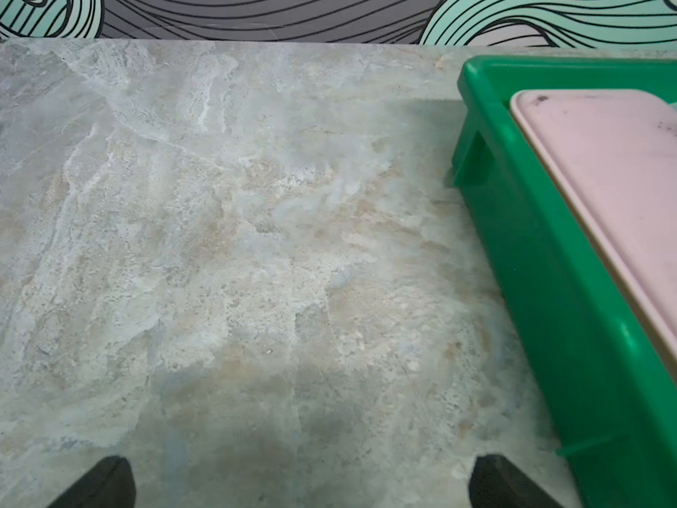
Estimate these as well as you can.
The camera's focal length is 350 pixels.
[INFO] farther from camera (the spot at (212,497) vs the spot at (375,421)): The spot at (375,421).
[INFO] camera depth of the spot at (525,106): 199 millimetres.
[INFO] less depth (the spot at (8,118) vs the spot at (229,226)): The spot at (229,226).
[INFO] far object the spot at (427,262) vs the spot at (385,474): The spot at (427,262).
